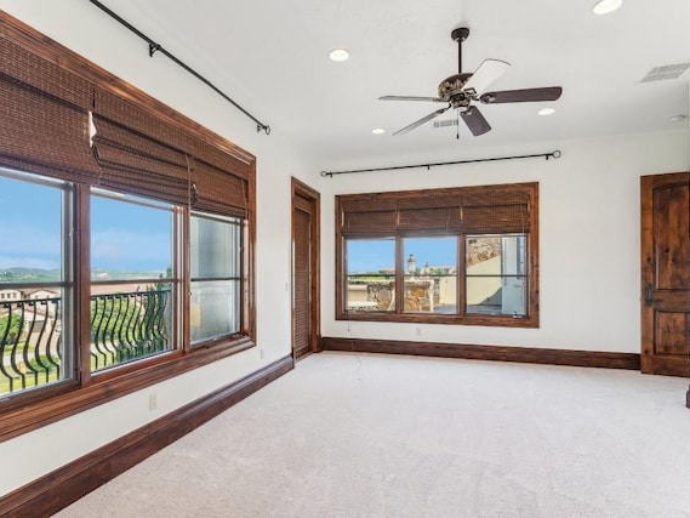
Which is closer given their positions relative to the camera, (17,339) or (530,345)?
(17,339)

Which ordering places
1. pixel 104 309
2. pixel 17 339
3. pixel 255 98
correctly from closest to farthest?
pixel 17 339
pixel 104 309
pixel 255 98

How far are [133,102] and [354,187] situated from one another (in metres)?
3.91

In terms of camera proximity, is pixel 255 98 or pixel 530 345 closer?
pixel 255 98

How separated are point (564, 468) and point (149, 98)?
3.65 metres

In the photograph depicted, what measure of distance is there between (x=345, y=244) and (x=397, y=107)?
2.62 m

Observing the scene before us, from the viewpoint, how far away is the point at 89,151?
226 cm

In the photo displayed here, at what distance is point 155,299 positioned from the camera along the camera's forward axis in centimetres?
304

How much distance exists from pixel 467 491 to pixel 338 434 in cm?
105

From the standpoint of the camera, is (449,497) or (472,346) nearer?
(449,497)

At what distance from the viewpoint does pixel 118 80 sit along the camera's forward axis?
2459mm

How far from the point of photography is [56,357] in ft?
7.40

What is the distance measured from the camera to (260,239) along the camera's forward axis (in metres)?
4.31

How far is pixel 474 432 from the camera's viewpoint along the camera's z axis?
123 inches

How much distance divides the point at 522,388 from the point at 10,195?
4541mm

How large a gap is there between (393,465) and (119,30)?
3.26m

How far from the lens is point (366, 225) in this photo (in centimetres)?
616

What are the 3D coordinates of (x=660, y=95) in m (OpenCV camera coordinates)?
(3.03, -1.58, 3.96)

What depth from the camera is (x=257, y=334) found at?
421cm

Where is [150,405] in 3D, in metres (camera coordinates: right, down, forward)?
(-1.35, 1.02, 2.75)

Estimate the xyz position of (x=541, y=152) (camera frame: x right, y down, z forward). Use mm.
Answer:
(2596, -1414, 5401)

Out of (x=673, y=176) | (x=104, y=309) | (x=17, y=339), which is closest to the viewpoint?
(x=17, y=339)

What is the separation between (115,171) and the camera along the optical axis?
246 cm
